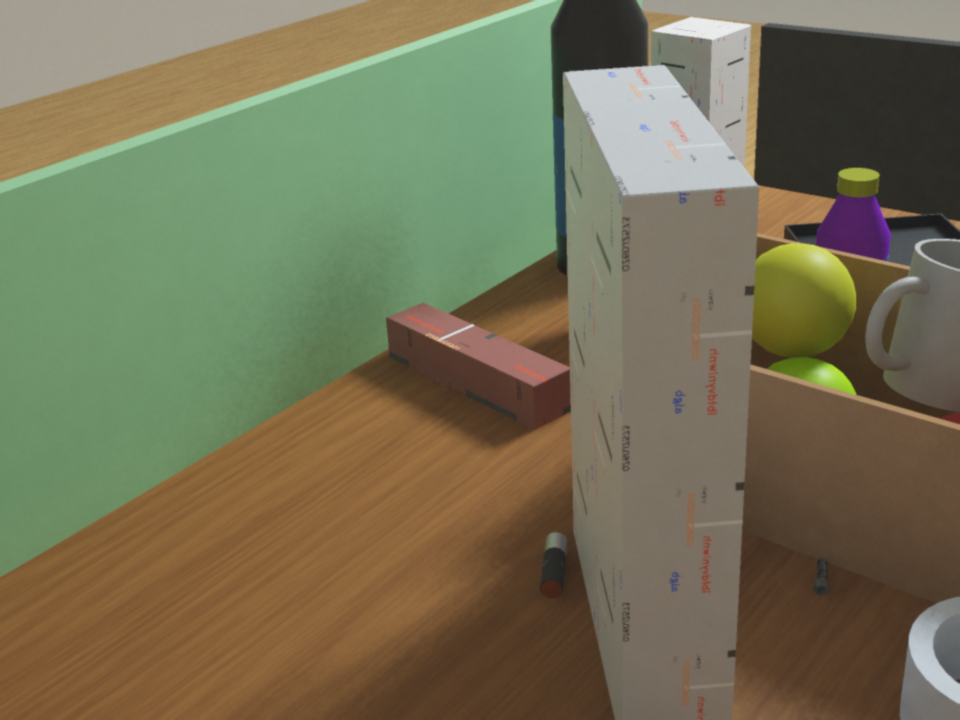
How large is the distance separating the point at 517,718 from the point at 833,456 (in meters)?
0.248

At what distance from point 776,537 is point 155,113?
4.586 m

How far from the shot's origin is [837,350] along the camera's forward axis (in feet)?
3.130

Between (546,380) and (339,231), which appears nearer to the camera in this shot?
(546,380)

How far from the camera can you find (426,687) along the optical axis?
70.9 cm

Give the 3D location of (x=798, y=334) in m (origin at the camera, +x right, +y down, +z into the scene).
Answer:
(0.217, -0.017, 0.855)

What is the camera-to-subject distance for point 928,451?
71.4cm

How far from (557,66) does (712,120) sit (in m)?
0.190

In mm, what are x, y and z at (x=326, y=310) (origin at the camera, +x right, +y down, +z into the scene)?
(-137, -44, 1120)

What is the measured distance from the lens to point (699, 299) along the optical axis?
536mm

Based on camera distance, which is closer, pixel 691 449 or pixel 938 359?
pixel 691 449

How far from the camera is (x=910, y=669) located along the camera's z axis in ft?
2.113

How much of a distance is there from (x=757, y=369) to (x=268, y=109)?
46.2 cm

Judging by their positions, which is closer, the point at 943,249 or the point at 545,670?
the point at 545,670

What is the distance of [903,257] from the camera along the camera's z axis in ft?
3.935

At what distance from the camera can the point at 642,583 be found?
604mm

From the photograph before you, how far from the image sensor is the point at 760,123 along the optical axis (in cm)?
159.6
